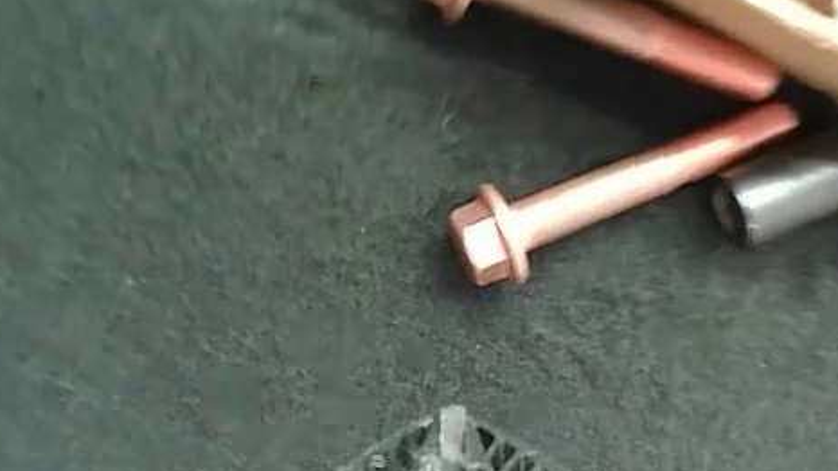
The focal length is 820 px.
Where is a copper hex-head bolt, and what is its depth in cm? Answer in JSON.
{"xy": [621, 191], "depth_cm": 16.3}
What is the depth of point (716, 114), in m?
0.17
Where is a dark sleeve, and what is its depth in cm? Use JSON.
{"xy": [810, 186], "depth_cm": 17.2}
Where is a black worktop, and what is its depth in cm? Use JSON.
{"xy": [189, 177], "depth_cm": 15.2}
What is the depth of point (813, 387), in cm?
18.4
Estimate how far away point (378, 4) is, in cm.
15.1
